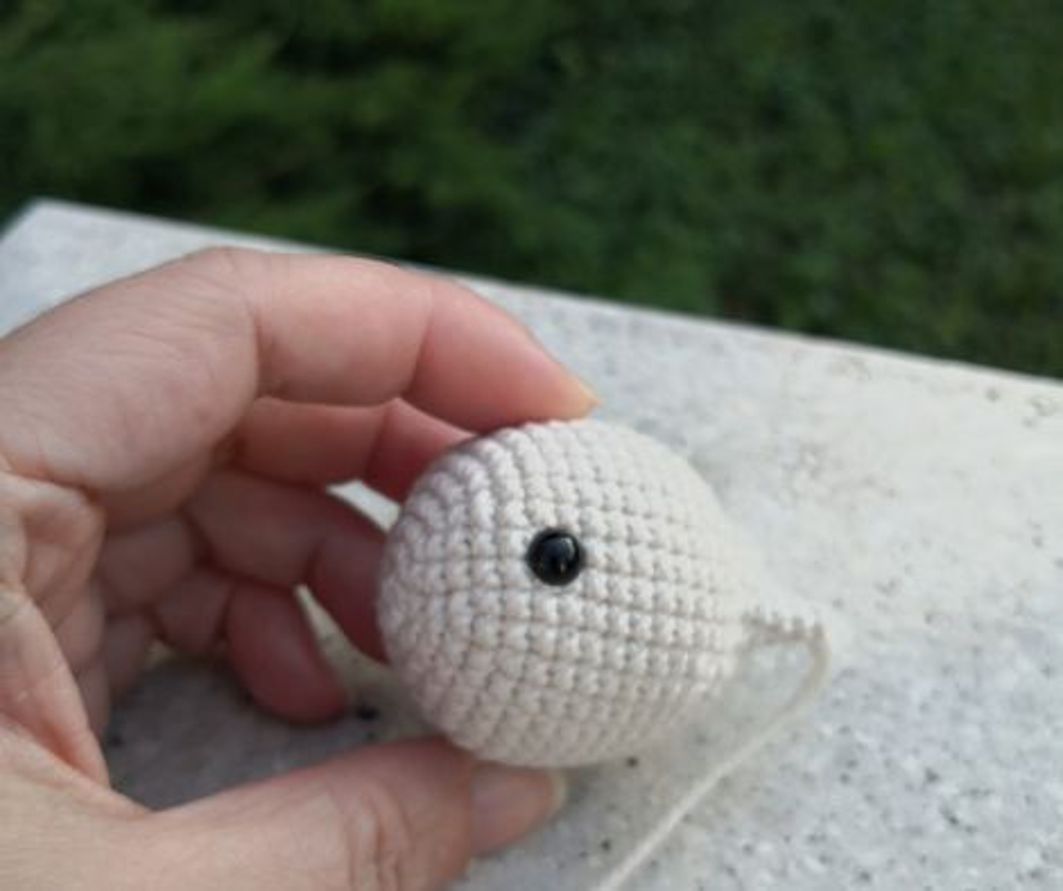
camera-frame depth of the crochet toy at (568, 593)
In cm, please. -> The estimated depth of the crochet toy at (568, 593) from the camera is 30.3 centimeters.
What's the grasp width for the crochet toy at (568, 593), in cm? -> The width of the crochet toy at (568, 593) is 4.4 centimeters.
